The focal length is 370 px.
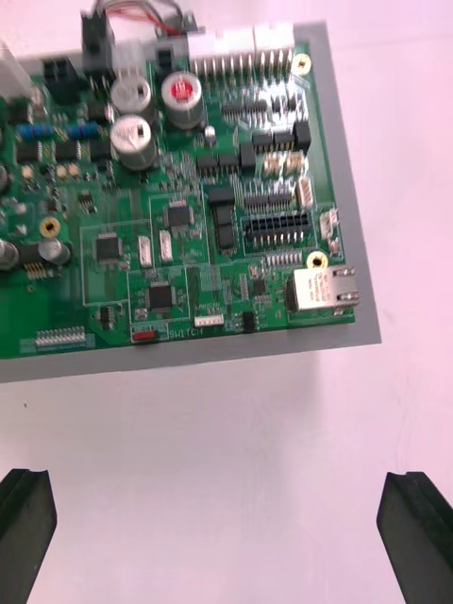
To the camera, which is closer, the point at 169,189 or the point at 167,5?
the point at 169,189

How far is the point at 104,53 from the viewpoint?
0.173 m

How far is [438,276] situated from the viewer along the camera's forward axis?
292 millimetres

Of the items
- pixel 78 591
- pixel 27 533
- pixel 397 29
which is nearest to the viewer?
pixel 27 533

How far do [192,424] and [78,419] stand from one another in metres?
0.091

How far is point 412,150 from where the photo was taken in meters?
0.312

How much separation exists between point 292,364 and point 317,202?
159 mm

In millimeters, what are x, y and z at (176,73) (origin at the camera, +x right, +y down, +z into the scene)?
(-22, -111, 177)

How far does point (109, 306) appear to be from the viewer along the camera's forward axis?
16.6 cm

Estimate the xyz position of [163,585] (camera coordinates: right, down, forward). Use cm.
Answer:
(-4.3, 21.1, 27.4)

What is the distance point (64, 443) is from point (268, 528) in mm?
172

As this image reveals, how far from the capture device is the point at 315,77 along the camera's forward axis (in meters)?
0.179

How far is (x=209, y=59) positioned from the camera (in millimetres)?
175

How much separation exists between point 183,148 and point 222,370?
17.7 cm

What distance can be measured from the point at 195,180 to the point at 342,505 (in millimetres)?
256

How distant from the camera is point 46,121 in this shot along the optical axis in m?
0.182

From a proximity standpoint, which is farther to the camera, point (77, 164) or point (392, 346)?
point (392, 346)

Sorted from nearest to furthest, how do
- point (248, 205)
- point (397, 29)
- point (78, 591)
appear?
point (248, 205) < point (78, 591) < point (397, 29)

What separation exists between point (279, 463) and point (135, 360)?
0.582 feet

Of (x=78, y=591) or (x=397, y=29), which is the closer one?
(x=78, y=591)

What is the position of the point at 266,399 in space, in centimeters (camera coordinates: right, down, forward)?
(3.6, 7.6, 29.2)

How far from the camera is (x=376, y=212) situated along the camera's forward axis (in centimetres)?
30.4

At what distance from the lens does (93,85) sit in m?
0.178
